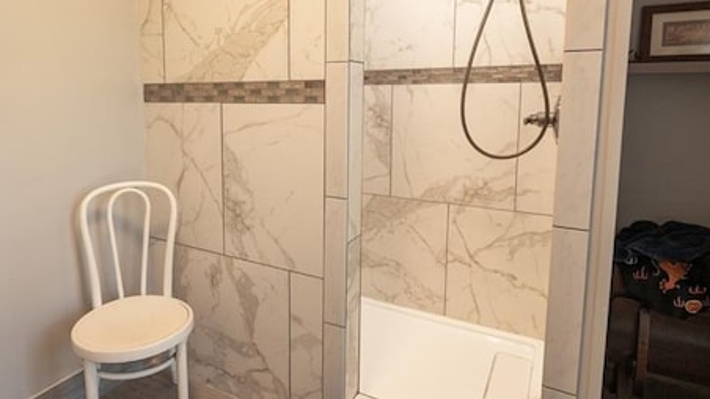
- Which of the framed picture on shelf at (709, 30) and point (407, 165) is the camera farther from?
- Point (407, 165)
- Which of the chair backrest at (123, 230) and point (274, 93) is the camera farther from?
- The chair backrest at (123, 230)
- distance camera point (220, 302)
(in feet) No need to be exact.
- 7 ft
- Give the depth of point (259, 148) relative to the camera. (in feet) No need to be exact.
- 6 ft
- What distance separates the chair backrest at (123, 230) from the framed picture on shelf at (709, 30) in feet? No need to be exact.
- 8 ft
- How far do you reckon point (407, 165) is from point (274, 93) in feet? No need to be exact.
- 3 ft
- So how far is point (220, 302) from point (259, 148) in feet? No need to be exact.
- 2 ft
